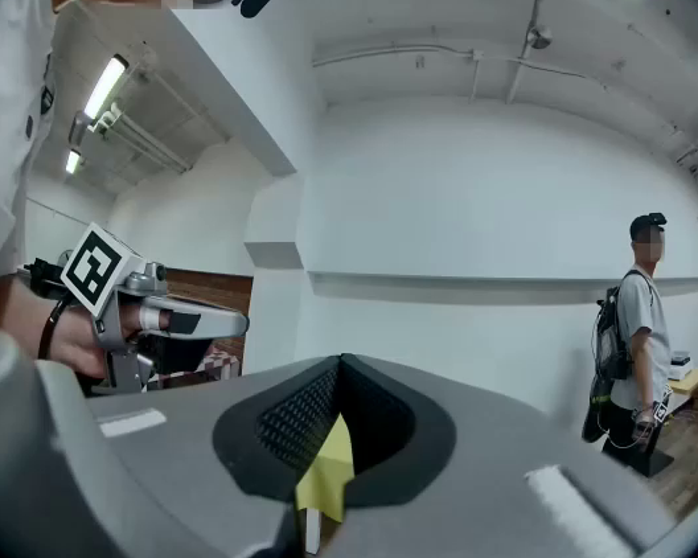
lens-to-pixel 290,143 distance: 1.1m
pixel 196,210 depth: 1.8m
pixel 218,220 distance from viewpoint: 1.6m
pixel 366,134 or pixel 164,228 farther away: pixel 164,228
pixel 384,152 distance to camera: 1.3m
direct distance pixel 196,210–pixel 290,143: 1.5m
line length pixel 278,250 to pixel 218,220: 1.0m
